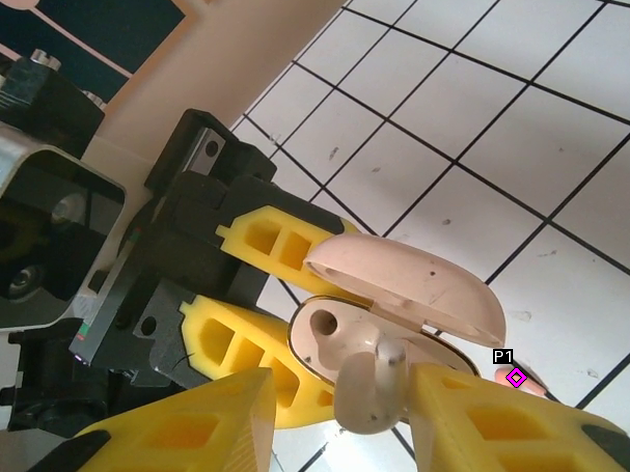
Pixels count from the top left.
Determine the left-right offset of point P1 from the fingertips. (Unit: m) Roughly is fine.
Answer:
0.12 meters right
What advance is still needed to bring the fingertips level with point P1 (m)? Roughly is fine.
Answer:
0.14 meters
